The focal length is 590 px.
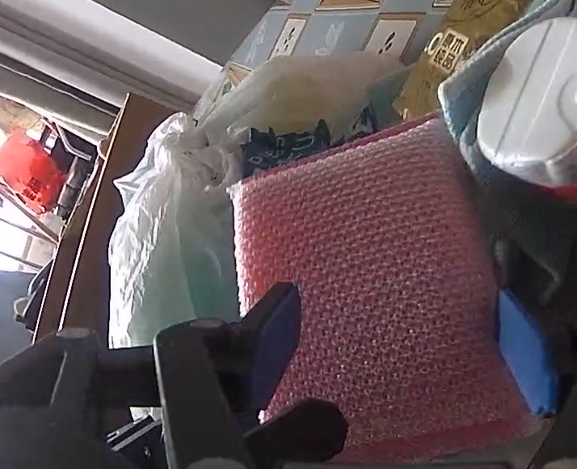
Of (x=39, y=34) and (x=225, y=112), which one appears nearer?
(x=225, y=112)

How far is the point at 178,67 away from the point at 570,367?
1942 millimetres

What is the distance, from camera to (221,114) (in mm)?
336

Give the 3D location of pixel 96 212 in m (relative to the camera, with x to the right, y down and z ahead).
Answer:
(-0.149, -0.014, 0.455)

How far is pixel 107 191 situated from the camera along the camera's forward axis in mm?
468

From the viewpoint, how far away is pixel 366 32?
1.392ft

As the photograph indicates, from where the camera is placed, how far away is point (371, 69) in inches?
12.58

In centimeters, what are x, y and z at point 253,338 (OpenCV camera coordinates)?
(-0.6, 1.8, 10.4)

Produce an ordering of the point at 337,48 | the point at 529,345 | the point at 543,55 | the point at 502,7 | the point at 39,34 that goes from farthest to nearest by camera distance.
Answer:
the point at 39,34, the point at 337,48, the point at 502,7, the point at 543,55, the point at 529,345

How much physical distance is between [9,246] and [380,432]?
10.141 feet

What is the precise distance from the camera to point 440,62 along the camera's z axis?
0.23 meters

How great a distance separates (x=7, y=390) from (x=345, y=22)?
443 millimetres

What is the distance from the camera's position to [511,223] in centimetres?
17.8

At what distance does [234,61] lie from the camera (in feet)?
2.48

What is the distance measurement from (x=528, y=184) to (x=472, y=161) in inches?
0.70

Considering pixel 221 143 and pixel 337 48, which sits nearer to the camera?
pixel 221 143

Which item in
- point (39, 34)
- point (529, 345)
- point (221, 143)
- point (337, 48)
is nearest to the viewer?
point (529, 345)

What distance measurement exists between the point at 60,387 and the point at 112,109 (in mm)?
2025

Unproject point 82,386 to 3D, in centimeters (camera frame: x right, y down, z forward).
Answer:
(-3.0, 2.2, 8.1)

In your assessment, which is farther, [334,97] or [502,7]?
[334,97]

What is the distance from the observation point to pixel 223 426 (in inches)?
2.80

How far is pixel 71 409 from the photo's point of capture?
0.247 feet

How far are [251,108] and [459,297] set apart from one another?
0.682 feet
